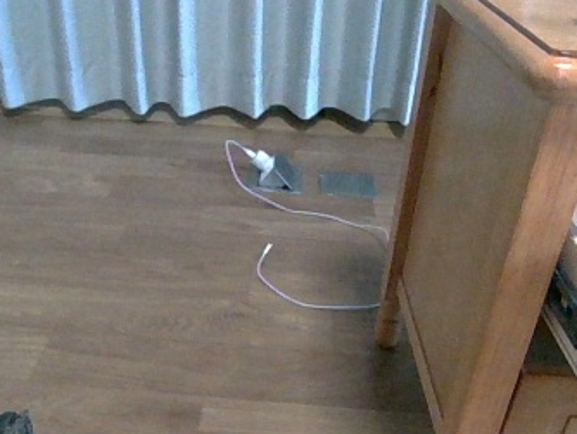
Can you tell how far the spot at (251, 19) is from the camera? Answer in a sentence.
The spot at (251, 19) has a depth from the camera of 1749mm.

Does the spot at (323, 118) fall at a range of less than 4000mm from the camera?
Yes

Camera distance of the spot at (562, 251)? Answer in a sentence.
The spot at (562, 251) has a depth from the camera of 521mm.

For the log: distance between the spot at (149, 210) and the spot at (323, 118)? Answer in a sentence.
In the real scene, the spot at (149, 210) and the spot at (323, 118) are separated by 718mm, point to point.

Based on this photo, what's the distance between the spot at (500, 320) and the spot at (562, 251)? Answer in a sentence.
Taking depth into account, the spot at (500, 320) and the spot at (562, 251) are 67mm apart.

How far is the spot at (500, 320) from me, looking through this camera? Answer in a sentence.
The range from the camera to the spot at (500, 320) is 525mm.

